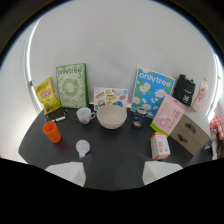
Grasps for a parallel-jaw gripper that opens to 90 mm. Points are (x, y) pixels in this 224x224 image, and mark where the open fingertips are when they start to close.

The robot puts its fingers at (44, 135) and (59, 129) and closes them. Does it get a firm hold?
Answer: Yes

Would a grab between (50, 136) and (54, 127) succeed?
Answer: No

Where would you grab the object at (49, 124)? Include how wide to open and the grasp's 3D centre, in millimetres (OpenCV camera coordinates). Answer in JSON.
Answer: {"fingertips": [[44, 136], [58, 125]], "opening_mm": 90, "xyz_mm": [-279, 85, 325]}

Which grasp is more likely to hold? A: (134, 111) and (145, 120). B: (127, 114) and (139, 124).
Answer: A

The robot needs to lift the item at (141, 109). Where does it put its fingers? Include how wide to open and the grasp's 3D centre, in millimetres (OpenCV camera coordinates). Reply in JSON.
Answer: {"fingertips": [[132, 113], [148, 118]], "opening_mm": 84, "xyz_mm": [139, 17, 418]}

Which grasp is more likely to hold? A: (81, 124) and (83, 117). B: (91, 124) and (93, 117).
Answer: A

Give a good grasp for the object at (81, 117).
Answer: [[76, 120], [92, 119]]

